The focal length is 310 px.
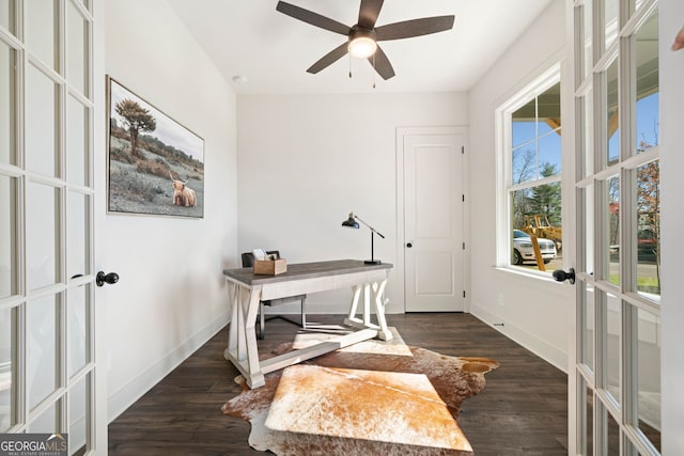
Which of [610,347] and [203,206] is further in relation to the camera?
[203,206]

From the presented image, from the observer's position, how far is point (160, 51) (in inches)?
88.8

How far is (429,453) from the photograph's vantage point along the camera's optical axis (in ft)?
4.71

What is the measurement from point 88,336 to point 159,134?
156cm

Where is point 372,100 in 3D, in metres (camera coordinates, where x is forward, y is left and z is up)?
(3.92, -0.39, 1.62)

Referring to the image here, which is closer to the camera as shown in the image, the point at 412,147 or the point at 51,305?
the point at 51,305

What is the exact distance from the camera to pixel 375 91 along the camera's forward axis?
387cm

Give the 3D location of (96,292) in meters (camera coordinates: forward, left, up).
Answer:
(1.20, 0.95, -0.25)

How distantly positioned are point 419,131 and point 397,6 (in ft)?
5.58

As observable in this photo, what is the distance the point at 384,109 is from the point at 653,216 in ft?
11.3

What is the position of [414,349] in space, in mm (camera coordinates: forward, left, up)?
(2688, -628, -1061)

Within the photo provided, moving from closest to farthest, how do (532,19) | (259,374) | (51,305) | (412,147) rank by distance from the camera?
(51,305) < (259,374) < (532,19) < (412,147)

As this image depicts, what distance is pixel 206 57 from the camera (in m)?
3.02

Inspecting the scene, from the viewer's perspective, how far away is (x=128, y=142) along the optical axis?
6.28ft

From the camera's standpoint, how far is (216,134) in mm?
3285

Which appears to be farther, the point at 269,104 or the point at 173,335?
the point at 269,104

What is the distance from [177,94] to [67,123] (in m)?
1.66

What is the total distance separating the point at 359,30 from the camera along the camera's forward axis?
2137mm

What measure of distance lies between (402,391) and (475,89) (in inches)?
136

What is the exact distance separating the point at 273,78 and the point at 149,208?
2190 millimetres

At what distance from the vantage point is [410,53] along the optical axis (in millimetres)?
3035

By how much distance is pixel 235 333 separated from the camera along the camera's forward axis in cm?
245

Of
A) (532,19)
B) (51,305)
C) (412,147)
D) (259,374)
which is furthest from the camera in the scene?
(412,147)
